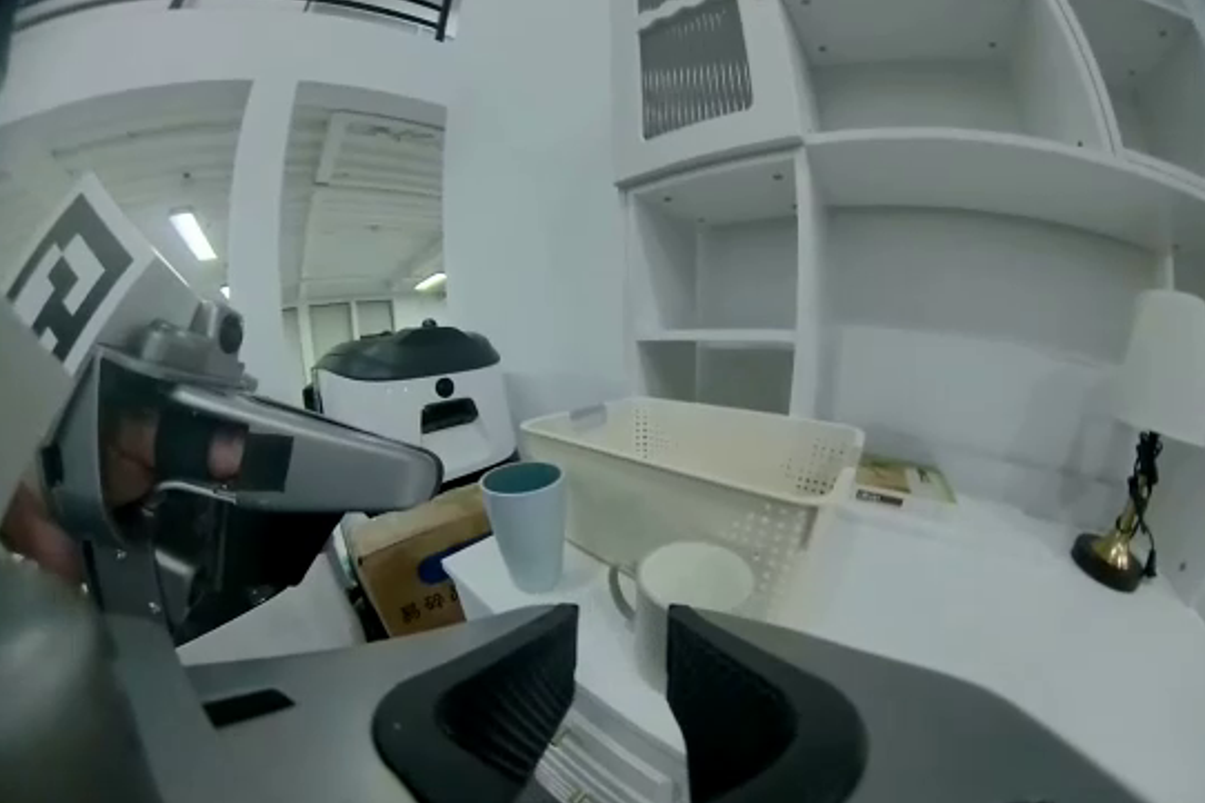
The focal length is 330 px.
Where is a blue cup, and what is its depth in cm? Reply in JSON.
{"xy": [523, 517], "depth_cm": 28.2}
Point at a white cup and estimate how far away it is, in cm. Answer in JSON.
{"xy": [692, 588], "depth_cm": 20.3}
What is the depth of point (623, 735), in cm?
21.7
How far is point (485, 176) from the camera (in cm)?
108.2
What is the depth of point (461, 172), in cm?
118.9
